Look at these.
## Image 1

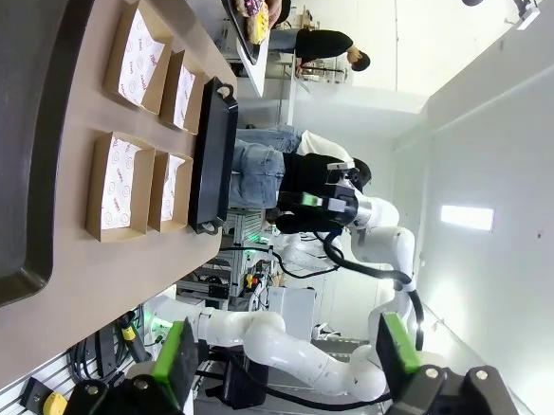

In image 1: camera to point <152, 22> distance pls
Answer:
roughly 459 mm
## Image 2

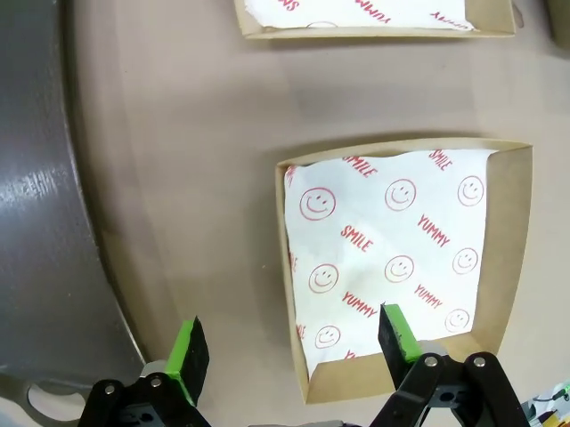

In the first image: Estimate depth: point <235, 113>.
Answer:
roughly 1055 mm
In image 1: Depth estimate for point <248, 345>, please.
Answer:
roughly 909 mm
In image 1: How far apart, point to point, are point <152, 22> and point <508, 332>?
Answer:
roughly 2806 mm
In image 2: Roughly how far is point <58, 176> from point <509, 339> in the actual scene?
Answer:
roughly 340 mm
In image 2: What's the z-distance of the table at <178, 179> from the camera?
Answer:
roughly 160 mm
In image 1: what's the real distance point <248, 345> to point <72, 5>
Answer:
roughly 885 mm
